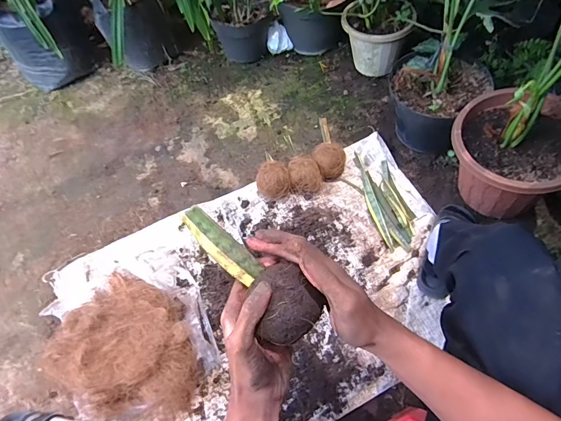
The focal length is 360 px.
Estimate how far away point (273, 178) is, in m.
0.956
